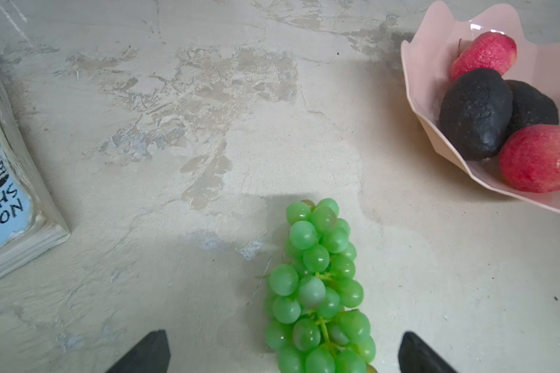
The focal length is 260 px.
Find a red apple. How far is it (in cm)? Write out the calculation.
Location: (548, 156)
Edge pixels: (542, 124), (554, 190)
Apparent size = √((554 - 542)² + (190 - 124)²) = 67 px
Real size ≈ 5.4 cm
Distance = focal length × real size / apparent size = 260 × 5.4 / 67 = 21.0 cm
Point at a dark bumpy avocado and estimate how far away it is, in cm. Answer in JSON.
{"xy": [476, 102], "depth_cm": 24.8}
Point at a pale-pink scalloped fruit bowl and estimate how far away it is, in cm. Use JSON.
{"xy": [558, 67], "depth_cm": 30.0}
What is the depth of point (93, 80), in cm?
27.4
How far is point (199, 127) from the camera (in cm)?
26.6
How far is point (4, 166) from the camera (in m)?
0.19
